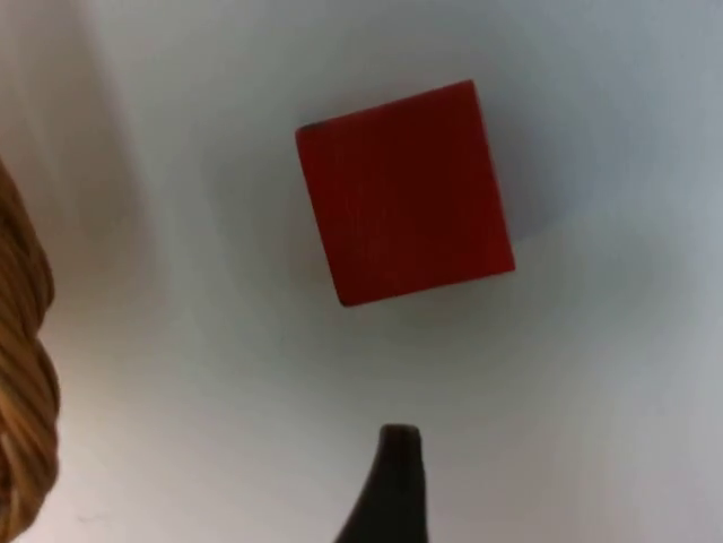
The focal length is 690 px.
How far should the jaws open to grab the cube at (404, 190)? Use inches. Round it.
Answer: 2 in
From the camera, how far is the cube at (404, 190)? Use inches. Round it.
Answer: 7 in
